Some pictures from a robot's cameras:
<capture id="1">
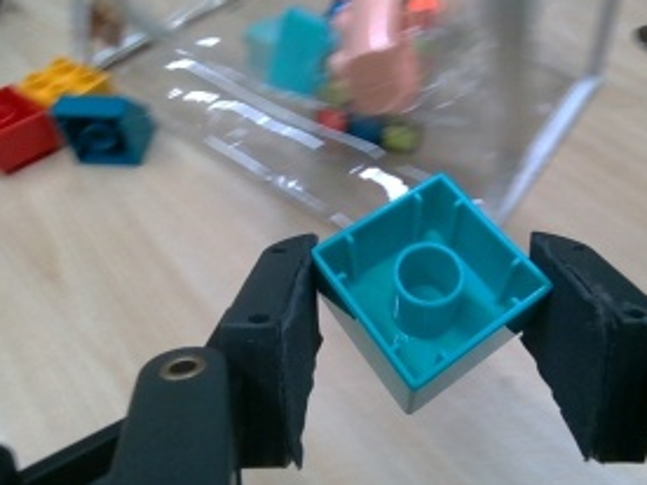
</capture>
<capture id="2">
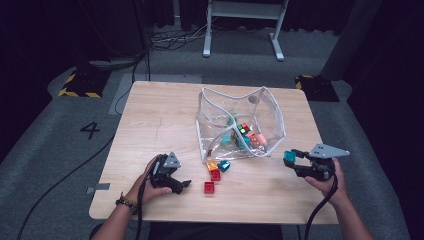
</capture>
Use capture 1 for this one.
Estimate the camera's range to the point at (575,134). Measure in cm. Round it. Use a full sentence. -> The point at (575,134) lies at roughly 27 cm from the camera.
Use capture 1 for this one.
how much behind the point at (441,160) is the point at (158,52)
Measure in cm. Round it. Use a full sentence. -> The difference in camera distance, the point at (158,52) minus the point at (441,160), is 6 cm.
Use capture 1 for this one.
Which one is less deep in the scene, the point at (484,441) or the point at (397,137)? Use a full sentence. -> Of the point at (397,137) and the point at (484,441), the one nearer the lens is the point at (484,441).
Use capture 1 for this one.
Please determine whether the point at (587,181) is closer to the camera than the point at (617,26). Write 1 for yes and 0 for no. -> 1
